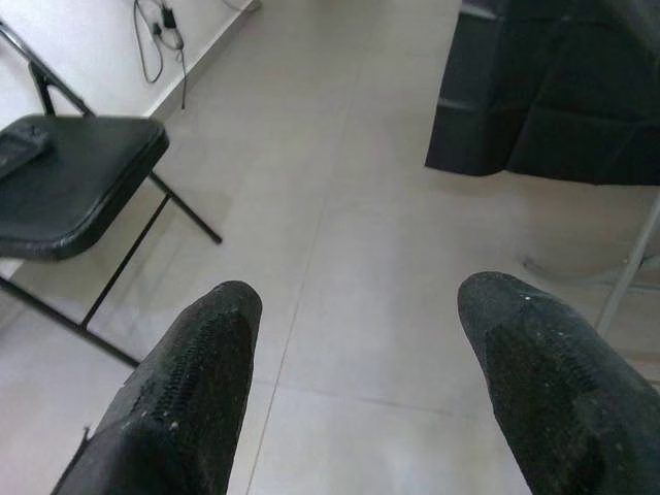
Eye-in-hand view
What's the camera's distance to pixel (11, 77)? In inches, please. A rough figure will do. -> 35 inches
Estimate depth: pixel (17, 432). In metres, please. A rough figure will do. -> 0.81 metres
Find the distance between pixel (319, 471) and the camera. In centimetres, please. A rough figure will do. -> 77 centimetres
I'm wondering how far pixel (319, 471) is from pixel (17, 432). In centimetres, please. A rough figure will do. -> 59 centimetres
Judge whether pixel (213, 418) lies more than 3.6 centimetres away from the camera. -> yes
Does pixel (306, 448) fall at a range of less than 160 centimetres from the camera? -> yes
